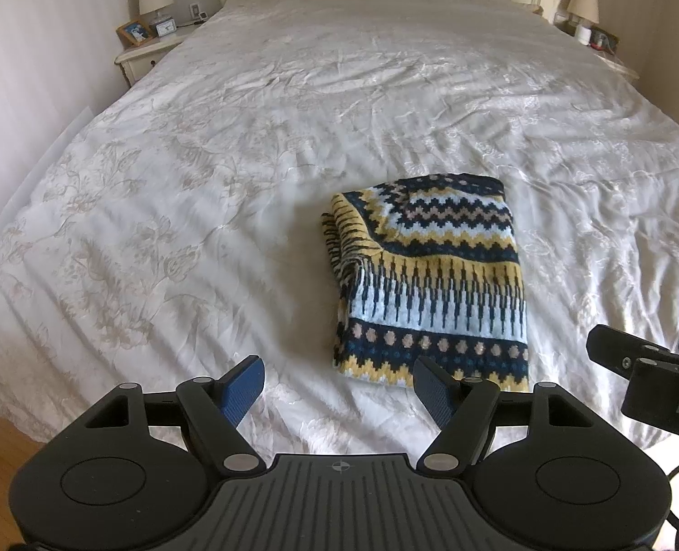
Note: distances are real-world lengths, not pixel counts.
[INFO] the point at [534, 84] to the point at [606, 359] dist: 35.1 in
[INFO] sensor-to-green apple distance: Not found
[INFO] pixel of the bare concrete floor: Not in frame
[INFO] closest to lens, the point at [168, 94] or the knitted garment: The knitted garment
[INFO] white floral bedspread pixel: [208, 187]
